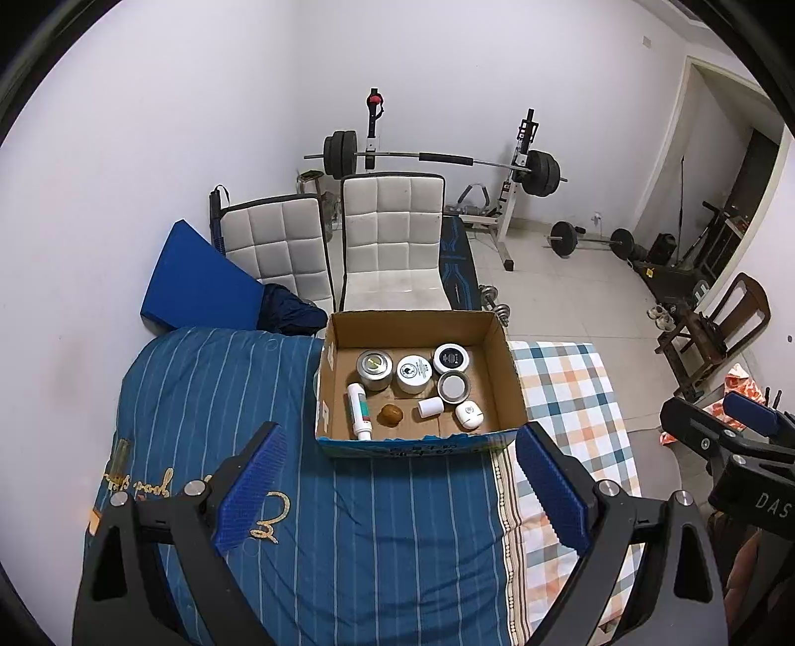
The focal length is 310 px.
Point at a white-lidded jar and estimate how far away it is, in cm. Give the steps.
Pixel: (413, 372)
Edge pixels: (409, 394), (418, 355)
Apparent size = √((418 − 409)² + (394 − 355)²) = 40 px
Actual size ≈ 7.8 cm
Depth = focal length × actual size ÷ apparent size = 310 × 7.8 ÷ 40 = 60.5 cm
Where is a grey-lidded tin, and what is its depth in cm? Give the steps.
Pixel: (453, 386)
Edge pixels: (437, 388), (470, 388)
Apparent size = 470 − 437 = 33 px
Actual size ≈ 6.4 cm
Depth = focal length × actual size ÷ apparent size = 310 × 6.4 ÷ 33 = 60.1 cm
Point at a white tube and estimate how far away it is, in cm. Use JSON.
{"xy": [359, 410], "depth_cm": 52.6}
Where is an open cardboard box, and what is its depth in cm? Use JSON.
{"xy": [512, 378], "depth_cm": 51.3}
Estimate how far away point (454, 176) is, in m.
1.974
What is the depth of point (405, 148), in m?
1.830
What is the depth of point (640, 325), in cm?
178.2
